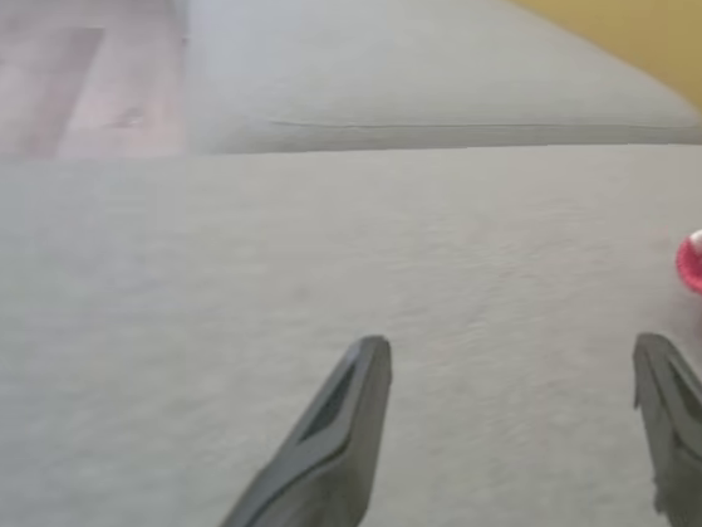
Is pixel <318, 276> or is pixel <28, 30> the farther one from the camera?
=> Pixel <28, 30>, I'd say.
Is pixel <284, 413> or is pixel <109, 93> the farther one from the camera?
=> Pixel <109, 93>, I'd say.
Is pixel <460, 391> or is pixel <143, 247> the farther one from the camera?
=> Pixel <143, 247>, I'd say.
Say whether pixel <47, 253> is located less than 200 mm from the camera that shot this.
=> no
How distant is pixel <143, 247> from pixel <284, 413>? Answer in mm.
=> It's about 114 mm.
How long would a straight line from pixel <318, 276> to pixel <460, 391> be? Answer in mm.
=> About 81 mm, straight-line.
